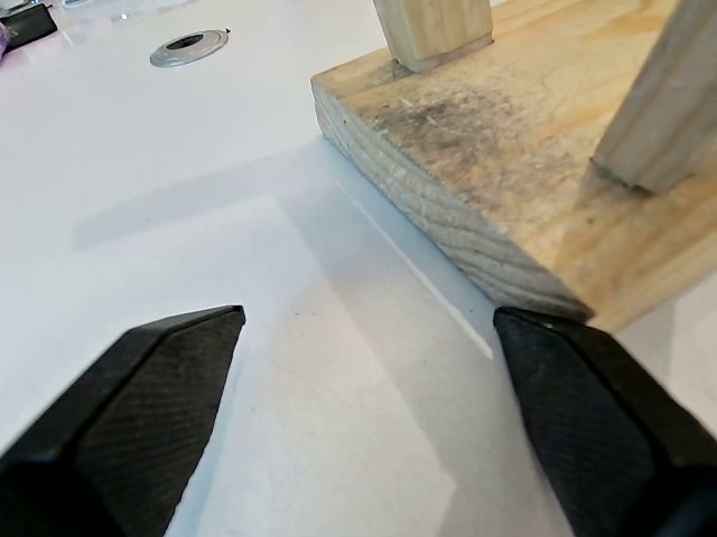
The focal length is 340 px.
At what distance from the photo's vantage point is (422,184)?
0.108m

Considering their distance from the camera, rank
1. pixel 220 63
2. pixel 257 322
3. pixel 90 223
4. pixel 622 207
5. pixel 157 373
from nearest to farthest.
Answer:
pixel 157 373 → pixel 622 207 → pixel 257 322 → pixel 90 223 → pixel 220 63

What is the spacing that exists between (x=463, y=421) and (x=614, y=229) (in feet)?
0.191

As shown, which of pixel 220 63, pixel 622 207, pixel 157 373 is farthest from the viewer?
pixel 220 63

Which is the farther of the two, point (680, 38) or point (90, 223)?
point (90, 223)

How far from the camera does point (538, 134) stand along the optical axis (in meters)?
0.103

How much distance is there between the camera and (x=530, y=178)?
9.3 centimetres

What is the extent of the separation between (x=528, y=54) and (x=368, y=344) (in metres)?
0.127

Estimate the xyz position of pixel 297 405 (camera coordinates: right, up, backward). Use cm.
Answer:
(-1.8, -3.1, -9.2)

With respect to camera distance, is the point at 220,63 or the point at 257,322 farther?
the point at 220,63

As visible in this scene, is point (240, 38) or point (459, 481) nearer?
point (459, 481)

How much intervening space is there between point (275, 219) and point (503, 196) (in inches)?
3.41

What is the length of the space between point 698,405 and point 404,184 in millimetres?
101

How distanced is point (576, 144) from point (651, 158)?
22 millimetres

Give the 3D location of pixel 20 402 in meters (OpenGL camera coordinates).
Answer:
(-0.104, -0.033, -0.101)

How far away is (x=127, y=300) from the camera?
120mm

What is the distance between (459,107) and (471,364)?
87 mm

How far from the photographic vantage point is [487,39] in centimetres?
13.7

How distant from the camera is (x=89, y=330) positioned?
0.114 m

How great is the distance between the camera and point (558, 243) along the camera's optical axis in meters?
0.080

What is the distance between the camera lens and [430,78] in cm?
13.2

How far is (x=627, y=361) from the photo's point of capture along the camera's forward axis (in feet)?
0.198

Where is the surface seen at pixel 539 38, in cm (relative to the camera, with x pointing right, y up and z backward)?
(7.1, 10.3, -13.8)
